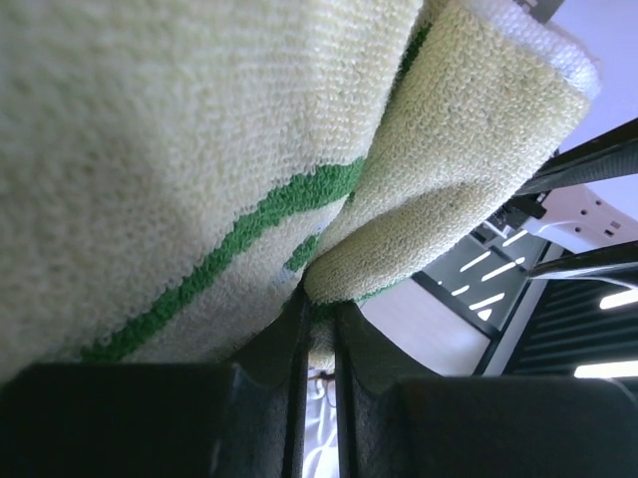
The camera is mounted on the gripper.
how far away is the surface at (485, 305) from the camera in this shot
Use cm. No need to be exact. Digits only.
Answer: 450
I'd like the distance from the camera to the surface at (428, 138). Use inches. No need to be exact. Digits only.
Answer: 3
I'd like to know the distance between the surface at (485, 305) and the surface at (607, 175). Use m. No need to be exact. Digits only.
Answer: 4.76
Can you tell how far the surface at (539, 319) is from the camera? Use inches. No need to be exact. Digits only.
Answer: 156
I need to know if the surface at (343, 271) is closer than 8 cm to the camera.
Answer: no
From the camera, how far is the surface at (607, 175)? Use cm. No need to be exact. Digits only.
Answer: 14
